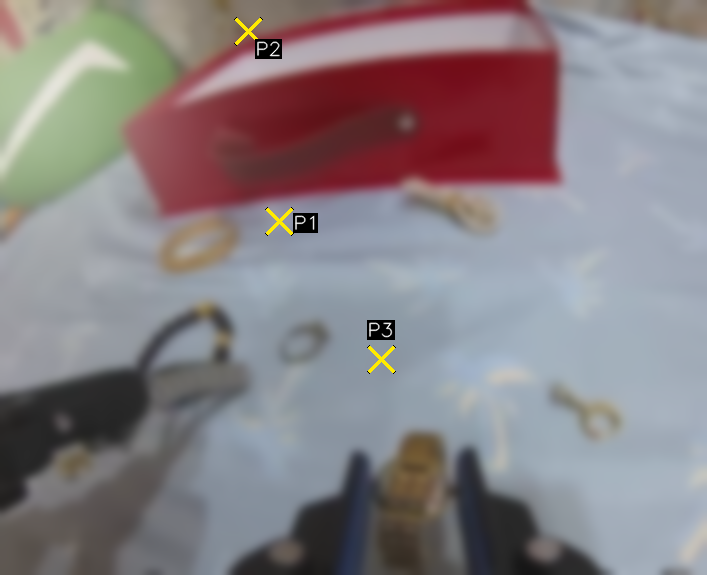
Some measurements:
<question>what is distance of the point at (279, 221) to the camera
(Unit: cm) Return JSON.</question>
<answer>{"answer_cm": 30.7}</answer>
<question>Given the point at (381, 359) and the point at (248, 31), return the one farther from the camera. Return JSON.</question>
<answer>{"answer": "point at (248, 31)"}</answer>
